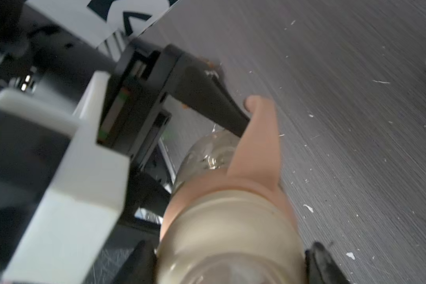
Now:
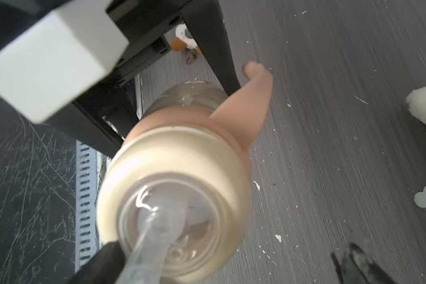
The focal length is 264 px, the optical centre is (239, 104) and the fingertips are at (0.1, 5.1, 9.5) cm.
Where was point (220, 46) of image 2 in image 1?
[213, 101]
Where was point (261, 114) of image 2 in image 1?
[275, 146]
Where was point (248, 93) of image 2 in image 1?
[254, 130]
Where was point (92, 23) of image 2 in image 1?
[89, 169]
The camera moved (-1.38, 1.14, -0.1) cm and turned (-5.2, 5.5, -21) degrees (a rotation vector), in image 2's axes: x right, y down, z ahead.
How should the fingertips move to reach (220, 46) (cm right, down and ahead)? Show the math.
Same point in image 1: (213, 101)
Lens distortion: small, but non-square pixels can throw off triangulation
Depth: about 15.4 cm
Right of the camera: about -1.1 cm
Down from the camera: about -3.1 cm
From the fingertips = (right, down, depth) - fingertips = (-1.1, -3.1, 15.4) - (0.1, 5.1, 9.5) = (-1.2, -8.2, 5.9) cm
Is that point where the fingertips would close? no
